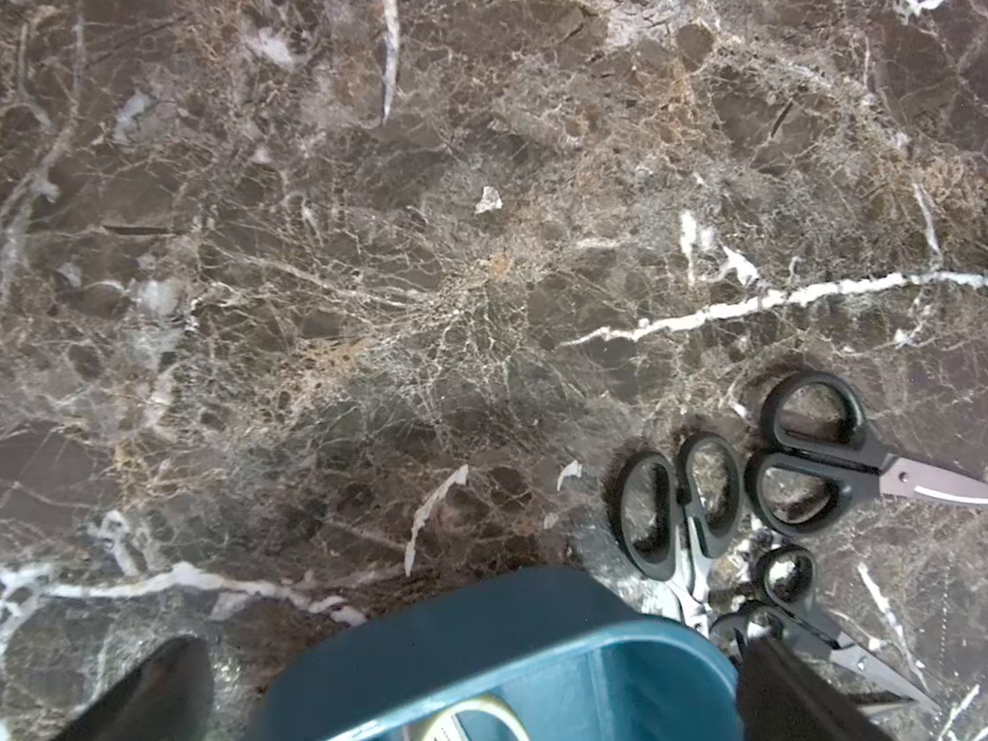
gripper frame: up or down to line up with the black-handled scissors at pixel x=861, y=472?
down

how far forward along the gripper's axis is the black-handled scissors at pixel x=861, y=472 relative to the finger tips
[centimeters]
14.1 cm

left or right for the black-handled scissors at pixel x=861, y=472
right

